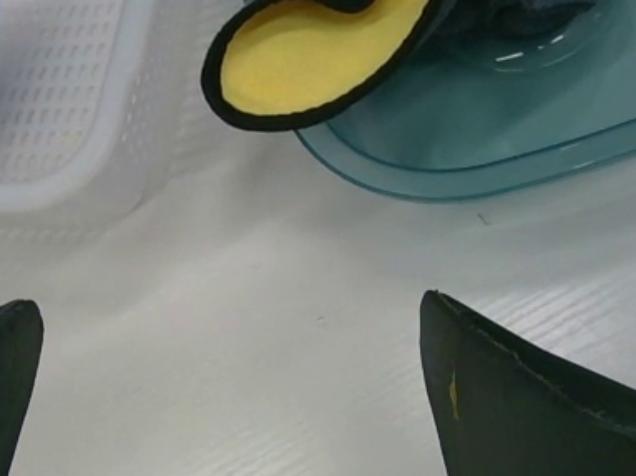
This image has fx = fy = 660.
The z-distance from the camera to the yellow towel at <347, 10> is 293 mm.
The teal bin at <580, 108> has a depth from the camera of 329 mm.
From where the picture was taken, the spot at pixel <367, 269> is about 320 mm away.
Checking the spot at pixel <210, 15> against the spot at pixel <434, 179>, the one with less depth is the spot at pixel <434, 179>.
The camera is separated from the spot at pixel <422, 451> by 287 mm.
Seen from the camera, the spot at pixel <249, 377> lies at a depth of 312 mm.
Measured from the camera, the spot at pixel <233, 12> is 391 mm away.
